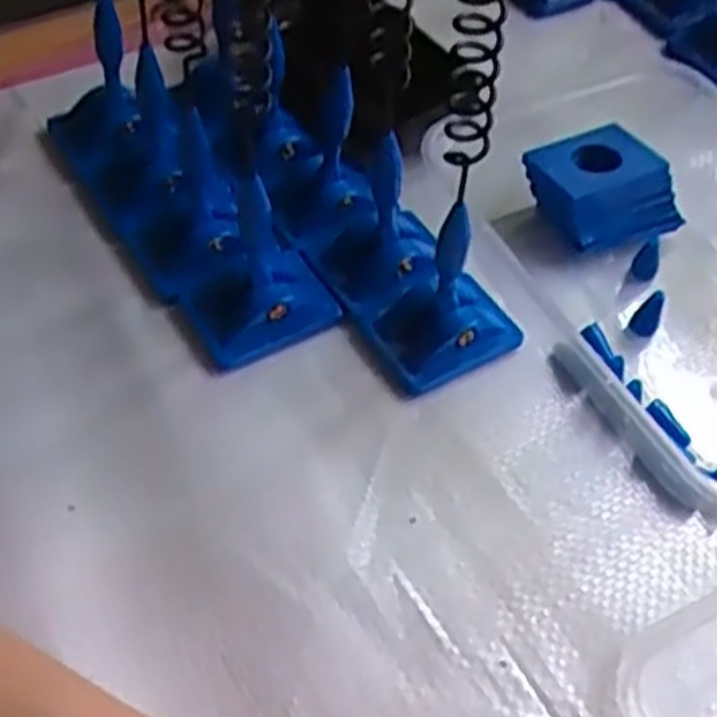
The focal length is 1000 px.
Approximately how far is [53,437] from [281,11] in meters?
0.221

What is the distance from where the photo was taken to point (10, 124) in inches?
15.73

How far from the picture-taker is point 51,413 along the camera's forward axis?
30.3cm

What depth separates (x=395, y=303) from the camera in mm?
331

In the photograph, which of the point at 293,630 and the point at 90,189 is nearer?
the point at 293,630

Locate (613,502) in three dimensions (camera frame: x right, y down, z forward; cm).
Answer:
(7.5, 4.2, 29.5)

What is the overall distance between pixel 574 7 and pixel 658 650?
318 millimetres

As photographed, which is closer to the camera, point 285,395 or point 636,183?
point 285,395

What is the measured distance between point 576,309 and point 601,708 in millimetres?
142

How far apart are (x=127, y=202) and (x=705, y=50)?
259 mm

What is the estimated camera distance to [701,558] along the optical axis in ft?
0.928

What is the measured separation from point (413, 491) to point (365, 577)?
3.2 centimetres

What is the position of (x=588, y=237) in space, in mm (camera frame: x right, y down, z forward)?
(81, -42, 352)

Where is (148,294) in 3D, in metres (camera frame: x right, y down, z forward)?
(-0.070, -0.022, 0.337)

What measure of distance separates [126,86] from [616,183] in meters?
0.189

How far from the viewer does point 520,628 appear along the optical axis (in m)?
0.266

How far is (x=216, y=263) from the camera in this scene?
33.7 centimetres

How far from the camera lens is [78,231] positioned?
35.3cm

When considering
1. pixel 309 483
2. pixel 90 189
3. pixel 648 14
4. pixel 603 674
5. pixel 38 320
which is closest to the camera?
pixel 603 674

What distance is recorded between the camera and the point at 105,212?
1.189 feet

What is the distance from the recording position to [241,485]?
0.291 meters

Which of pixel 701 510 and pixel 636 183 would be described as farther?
pixel 636 183

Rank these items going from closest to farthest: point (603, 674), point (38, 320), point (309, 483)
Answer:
1. point (603, 674)
2. point (309, 483)
3. point (38, 320)
